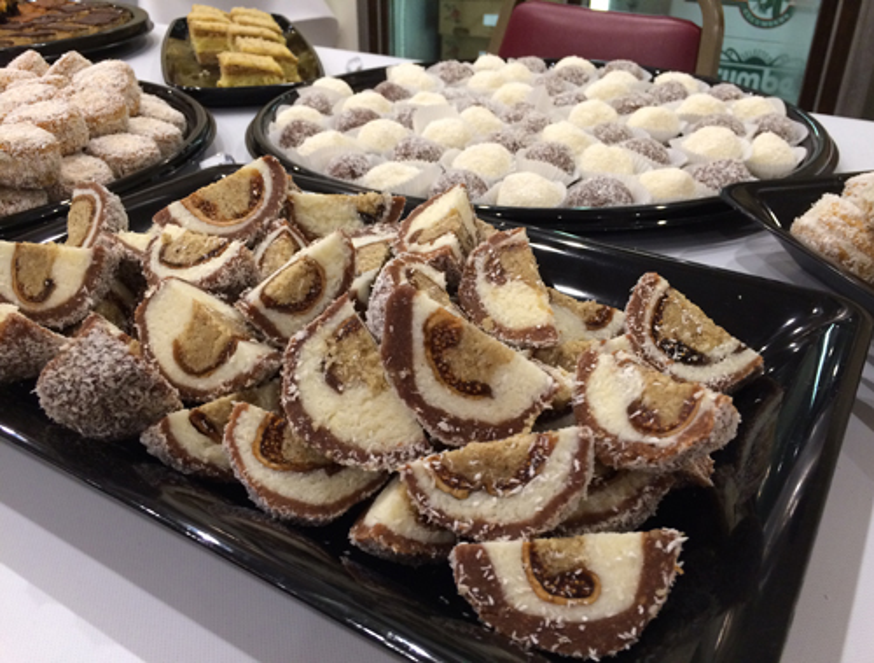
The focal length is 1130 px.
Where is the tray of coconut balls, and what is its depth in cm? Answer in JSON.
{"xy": [546, 139], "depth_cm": 83.0}
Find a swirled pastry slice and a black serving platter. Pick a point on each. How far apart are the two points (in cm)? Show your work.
Swirled pastry slice: at (504, 483), depth ≈ 46.1 cm
Black serving platter: at (567, 219), depth ≈ 67.7 cm
Difference in the image plane ≈ 13.9 cm
Depth difference = 67.7 − 46.1 = 21.6 cm
Straight-line distance = √(difference in the image plane² + depth difference²) = √(13.9² + 21.6²) = 25.7 cm
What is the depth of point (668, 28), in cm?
110.6
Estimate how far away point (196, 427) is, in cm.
49.8
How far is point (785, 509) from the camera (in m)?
0.46
